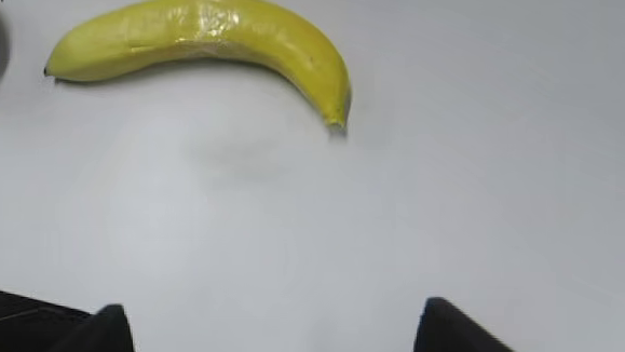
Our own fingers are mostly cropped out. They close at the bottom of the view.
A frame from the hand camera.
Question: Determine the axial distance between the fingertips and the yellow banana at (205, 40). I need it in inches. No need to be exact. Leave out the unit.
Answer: 8

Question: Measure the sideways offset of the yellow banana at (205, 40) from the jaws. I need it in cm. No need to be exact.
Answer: left: 3

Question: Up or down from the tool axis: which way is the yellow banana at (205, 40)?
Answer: up

